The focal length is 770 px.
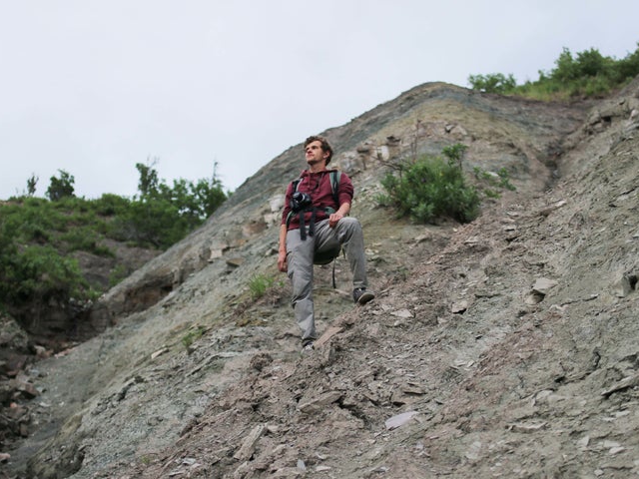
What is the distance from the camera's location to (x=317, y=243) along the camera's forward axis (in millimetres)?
7059

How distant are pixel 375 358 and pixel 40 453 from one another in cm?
450

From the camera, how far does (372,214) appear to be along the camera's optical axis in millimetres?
10711

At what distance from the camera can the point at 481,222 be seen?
8589mm

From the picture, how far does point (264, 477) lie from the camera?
4417mm

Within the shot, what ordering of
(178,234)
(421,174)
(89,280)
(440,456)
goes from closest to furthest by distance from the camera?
(440,456), (421,174), (89,280), (178,234)

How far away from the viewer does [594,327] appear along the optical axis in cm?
444

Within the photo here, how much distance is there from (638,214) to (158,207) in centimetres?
2108

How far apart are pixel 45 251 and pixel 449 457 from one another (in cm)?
1857

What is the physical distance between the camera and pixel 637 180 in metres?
7.00

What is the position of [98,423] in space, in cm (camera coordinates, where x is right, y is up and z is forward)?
(-223, -186, 770)

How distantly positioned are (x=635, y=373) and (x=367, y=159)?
10.0 m

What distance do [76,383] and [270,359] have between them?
5.70 meters

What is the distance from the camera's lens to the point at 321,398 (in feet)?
16.8

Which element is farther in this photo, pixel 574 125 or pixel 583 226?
pixel 574 125

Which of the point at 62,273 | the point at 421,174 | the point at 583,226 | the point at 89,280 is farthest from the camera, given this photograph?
the point at 89,280

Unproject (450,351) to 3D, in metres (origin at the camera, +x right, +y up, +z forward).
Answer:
(0.92, -0.79, 5.40)

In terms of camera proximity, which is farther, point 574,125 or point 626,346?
point 574,125

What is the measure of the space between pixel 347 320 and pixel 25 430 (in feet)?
17.1

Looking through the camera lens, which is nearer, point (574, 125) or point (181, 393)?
point (181, 393)

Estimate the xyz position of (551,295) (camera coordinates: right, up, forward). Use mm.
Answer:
(1649, -401, 5476)

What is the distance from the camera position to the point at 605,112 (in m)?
14.1

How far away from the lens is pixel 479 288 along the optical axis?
638 cm
